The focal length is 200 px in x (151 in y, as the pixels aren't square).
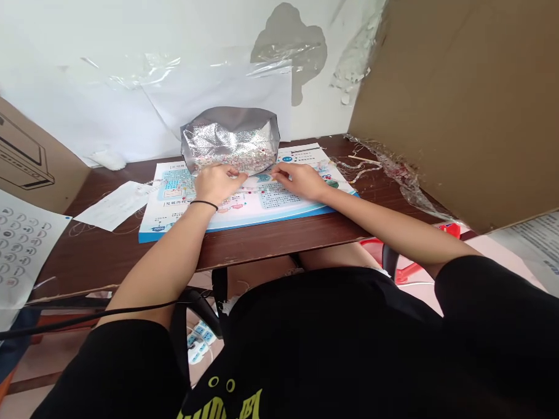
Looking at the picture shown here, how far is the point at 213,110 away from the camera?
1.198 ft

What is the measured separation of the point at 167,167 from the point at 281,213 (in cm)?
33.1

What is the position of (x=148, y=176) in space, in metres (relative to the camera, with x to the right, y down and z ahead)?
(-0.336, -0.113, 0.499)

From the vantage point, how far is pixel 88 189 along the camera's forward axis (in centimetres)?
46.0

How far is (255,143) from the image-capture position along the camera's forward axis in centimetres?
47.1

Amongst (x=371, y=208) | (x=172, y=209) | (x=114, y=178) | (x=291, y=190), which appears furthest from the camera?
(x=114, y=178)

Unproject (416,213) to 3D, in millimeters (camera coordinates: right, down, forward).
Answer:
(251, 9, 363)

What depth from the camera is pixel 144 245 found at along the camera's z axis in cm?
34.2

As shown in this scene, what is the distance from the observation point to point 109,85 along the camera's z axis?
349 millimetres

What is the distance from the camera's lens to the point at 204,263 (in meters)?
0.32

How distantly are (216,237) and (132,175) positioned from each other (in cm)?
35.5

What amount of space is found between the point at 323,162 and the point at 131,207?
1.441 ft

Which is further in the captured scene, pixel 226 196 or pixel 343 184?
pixel 343 184

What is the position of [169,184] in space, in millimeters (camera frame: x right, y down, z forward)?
(-246, -74, 435)

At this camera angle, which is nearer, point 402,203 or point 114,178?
point 402,203

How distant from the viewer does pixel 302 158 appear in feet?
1.59

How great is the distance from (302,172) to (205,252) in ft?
0.80

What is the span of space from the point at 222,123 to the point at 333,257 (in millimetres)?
478

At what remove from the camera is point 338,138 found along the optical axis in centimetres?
54.4

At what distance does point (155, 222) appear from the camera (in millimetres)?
369

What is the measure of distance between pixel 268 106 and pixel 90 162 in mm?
452

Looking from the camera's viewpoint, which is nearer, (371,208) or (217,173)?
(371,208)

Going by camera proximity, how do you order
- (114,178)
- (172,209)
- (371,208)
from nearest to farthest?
(371,208)
(172,209)
(114,178)
